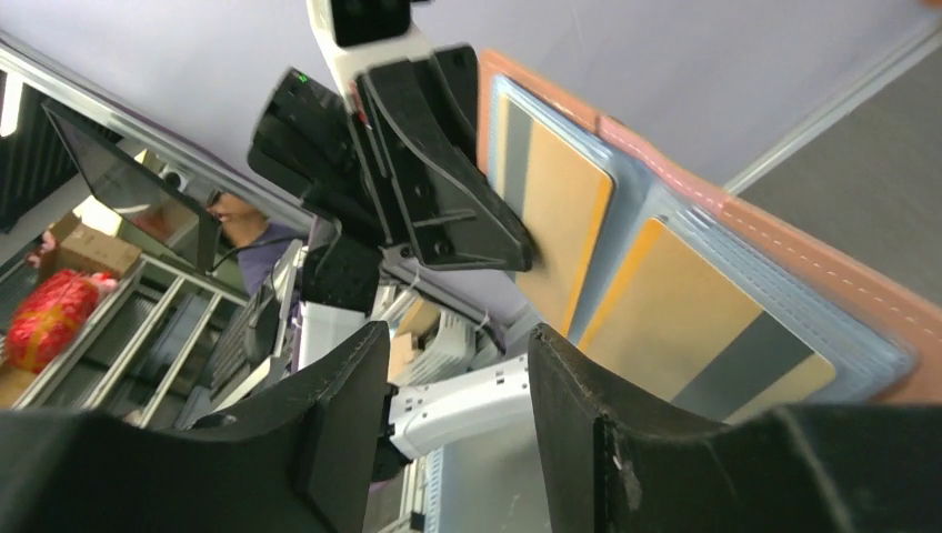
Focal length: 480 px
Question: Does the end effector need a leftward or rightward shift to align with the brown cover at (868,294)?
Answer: Right

